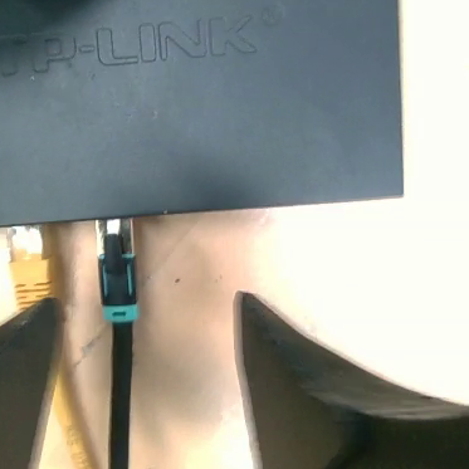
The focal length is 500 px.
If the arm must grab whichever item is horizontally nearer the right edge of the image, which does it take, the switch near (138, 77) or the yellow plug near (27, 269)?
The switch.
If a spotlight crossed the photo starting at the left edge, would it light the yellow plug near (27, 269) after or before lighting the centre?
Before.
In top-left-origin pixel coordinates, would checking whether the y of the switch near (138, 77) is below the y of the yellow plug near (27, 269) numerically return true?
Yes.
